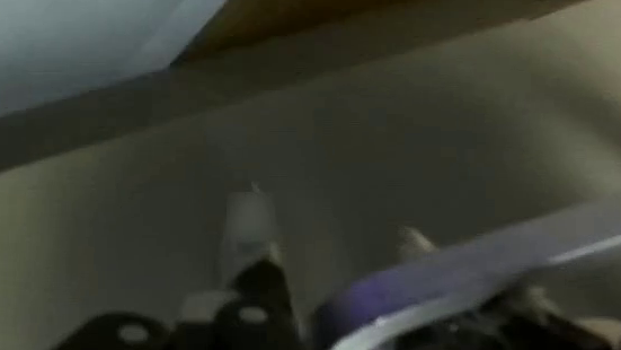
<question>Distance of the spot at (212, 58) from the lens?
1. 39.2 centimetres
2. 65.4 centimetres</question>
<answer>1</answer>
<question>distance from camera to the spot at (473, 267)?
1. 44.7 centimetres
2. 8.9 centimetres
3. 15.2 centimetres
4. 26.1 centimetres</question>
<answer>3</answer>
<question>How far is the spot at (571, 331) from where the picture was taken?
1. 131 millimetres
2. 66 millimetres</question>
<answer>1</answer>
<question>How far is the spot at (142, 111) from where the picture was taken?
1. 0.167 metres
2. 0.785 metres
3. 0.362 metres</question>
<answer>3</answer>
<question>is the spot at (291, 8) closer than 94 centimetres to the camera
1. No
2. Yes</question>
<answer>2</answer>
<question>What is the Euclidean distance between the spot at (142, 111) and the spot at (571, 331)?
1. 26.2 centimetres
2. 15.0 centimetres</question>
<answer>1</answer>
